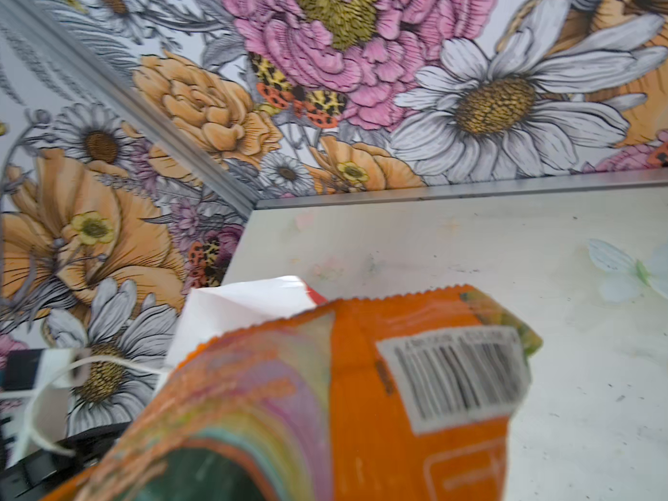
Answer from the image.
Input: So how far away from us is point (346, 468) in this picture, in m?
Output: 0.062 m.
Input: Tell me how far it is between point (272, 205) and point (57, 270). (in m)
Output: 0.422 m.
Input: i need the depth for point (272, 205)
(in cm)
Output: 84.5 cm.
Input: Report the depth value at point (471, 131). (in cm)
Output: 46.6 cm.
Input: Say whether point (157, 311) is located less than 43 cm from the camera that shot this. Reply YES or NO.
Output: NO.
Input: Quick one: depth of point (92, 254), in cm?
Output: 64.6 cm.
